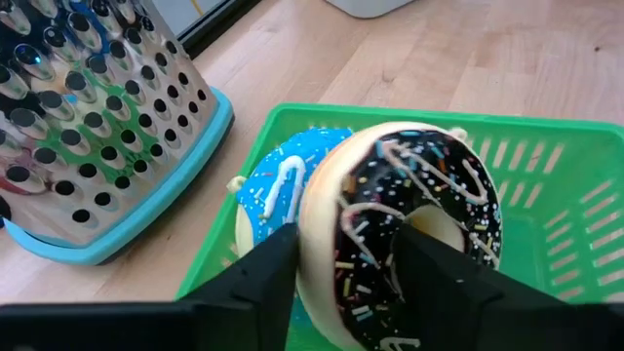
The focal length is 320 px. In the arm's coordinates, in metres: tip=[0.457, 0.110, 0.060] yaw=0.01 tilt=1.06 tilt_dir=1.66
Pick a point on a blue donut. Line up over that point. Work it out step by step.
Blue donut: pixel (278, 190)
Where the gripper would land: (343, 233)
Error right in the image ≈ -0.023 m
Error up in the image ≈ 0.015 m
Image right, in the arm's axes = (cos(yaw), sin(yaw)) = (cos(0.01), sin(0.01)) = (1.000, 0.010)
Image up, in the arm's axes = (-sin(yaw), cos(yaw)) = (-0.010, 1.000)
Move = error right × image right + error up × image up = -0.023 × (1.000, 0.010) + 0.015 × (-0.010, 1.000) = (-0.023, 0.015) m
New position = tip + move = (0.457, 0.110) + (-0.023, 0.015) = (0.434, 0.125) m
Distance to move = √((-0.023)² + 0.015²) = 0.027 m
Lined up already (within 0.02 m)? 0.027 ≥ 0.02, so no
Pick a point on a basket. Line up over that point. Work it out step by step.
Basket: pixel (565, 214)
Where the gripper would land: (343, 233)
Error right in the image ≈ 0.096 m
Error up in the image ≈ 0.020 m
Image right, in the arm's axes = (cos(yaw), sin(yaw)) = (cos(0.01), sin(0.01)) = (1.000, 0.010)
Image up, in the arm's axes = (-sin(yaw), cos(yaw)) = (-0.010, 1.000)
Move = error right × image right + error up × image up = 0.096 × (1.000, 0.010) + 0.020 × (-0.010, 1.000) = (0.096, 0.021) m
New position = tip + move = (0.457, 0.110) + (0.096, 0.021) = (0.553, 0.131) m
Distance to move = √(0.096² + 0.021²) = 0.098 m
Lined up already (within 0.02 m)? 0.098 ≥ 0.02, so no
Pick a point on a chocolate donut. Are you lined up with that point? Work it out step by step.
Chocolate donut: pixel (369, 249)
Where the gripper would land: (343, 233)
Error right in the image ≈ 0.007 m
Error up in the image ≈ -0.015 m
Image right, in the arm's axes = (cos(yaw), sin(yaw)) = (cos(0.01), sin(0.01)) = (1.000, 0.010)
Image up, in the arm's axes = (-sin(yaw), cos(yaw)) = (-0.010, 1.000)
Move = error right × image right + error up × image up = 0.007 × (1.000, 0.010) + (-0.015) × (-0.010, 1.000) = (0.007, -0.015) m
New position = tip + move = (0.457, 0.110) + (0.007, -0.015) = (0.464, 0.095) m
Distance to move = √(0.007² + (-0.015)²) = 0.017 m
Lined up (within 0.02 m)? 0.017 < 0.02, so yes
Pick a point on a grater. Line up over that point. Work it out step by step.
Grater: pixel (88, 118)
Where the gripper would land: (343, 233)
Error right in the image ≈ -0.115 m
Error up in the image ≈ 0.061 m
Image right, in the arm's axes = (cos(yaw), sin(yaw)) = (cos(0.01), sin(0.01)) = (1.000, 0.010)
Image up, in the arm's axes = (-sin(yaw), cos(yaw)) = (-0.010, 1.000)
Move = error right × image right + error up × image up = -0.115 × (1.000, 0.010) + 0.061 × (-0.010, 1.000) = (-0.116, 0.060) m
New position = tip + move = (0.457, 0.110) + (-0.116, 0.060) = (0.341, 0.170) m
Distance to move = √((-0.116)² + 0.060²) = 0.131 m
Lined up already (within 0.02 m)? 0.131 ≥ 0.02, so no
